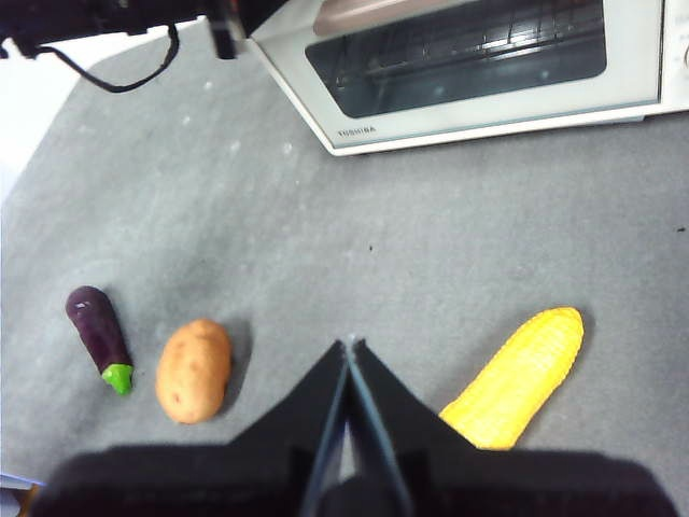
From the camera, how far is the spot at column 93, row 149?
824 mm.
Of the orange-brown potato @ column 195, row 369 and the spot at column 630, row 366, which is a longer way from the camera?
That's the orange-brown potato @ column 195, row 369.
Estimate the true distance between the bumpy yellow corn cob @ column 517, row 377 and the spot at column 553, row 431.
~51 mm
Say the depth of the cream Toshiba oven @ column 474, row 65.
The cream Toshiba oven @ column 474, row 65 sits about 378 mm away.
Compare the depth of the bumpy yellow corn cob @ column 517, row 377 and the spot at column 634, row 141; which is closer to the camera?
It looks like the bumpy yellow corn cob @ column 517, row 377 is nearer.
